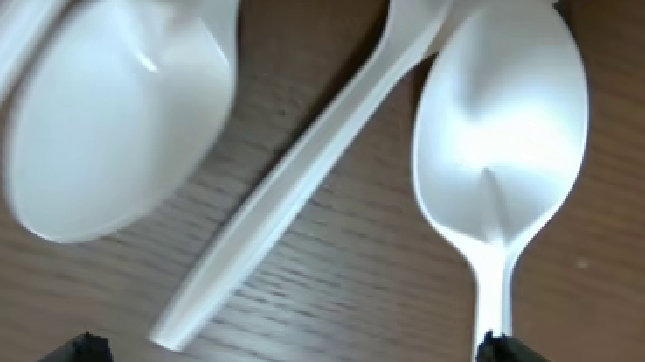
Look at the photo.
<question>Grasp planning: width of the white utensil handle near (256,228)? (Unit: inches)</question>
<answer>0.4</answer>
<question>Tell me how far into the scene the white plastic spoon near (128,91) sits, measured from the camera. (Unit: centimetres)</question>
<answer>11.7</answer>
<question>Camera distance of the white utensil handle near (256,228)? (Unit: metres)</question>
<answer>0.139</answer>
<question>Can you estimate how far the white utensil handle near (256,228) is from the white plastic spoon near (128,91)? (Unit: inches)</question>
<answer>1.8</answer>
